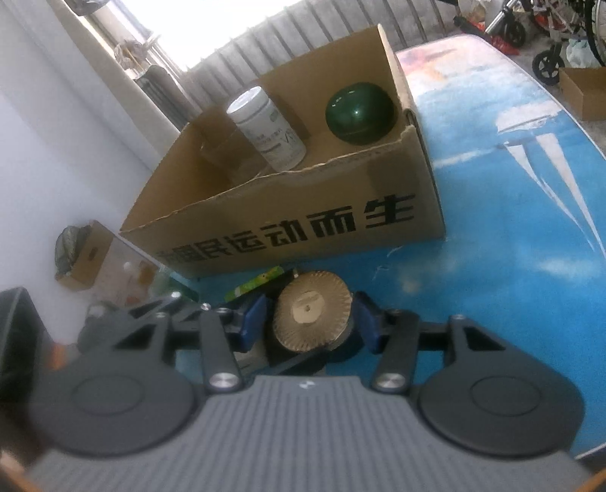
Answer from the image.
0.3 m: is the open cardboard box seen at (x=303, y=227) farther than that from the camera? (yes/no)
no
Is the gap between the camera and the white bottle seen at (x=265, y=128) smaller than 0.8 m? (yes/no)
yes
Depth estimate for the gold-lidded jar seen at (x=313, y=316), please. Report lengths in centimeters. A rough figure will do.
15 cm
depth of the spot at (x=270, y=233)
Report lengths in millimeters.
214 mm
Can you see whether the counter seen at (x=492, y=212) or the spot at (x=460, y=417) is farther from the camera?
the counter seen at (x=492, y=212)
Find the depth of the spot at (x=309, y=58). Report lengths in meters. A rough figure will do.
0.30 m
